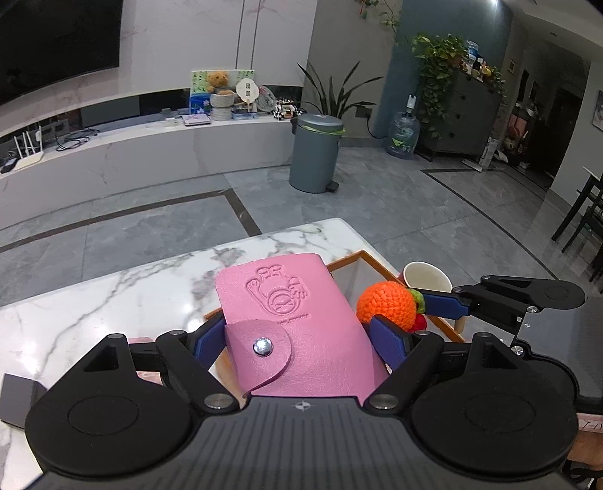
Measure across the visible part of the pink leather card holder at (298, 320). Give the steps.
Real span ≈ 6.5 cm
Edge pixels: (227, 348), (359, 321)
Apparent span = √((359 - 227)² + (348 - 321)²) = 135 px
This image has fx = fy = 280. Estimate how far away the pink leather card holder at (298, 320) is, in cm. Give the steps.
Depth = focal length · real span / apparent span = 280 · 6.5 / 135 = 13.5 cm
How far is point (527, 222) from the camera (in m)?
1.786
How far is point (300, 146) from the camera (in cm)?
134.8
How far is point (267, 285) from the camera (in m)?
0.145
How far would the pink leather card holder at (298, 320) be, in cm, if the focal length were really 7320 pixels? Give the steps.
Depth = focal length · real span / apparent span = 7320 · 6.5 / 135 = 352.4 cm
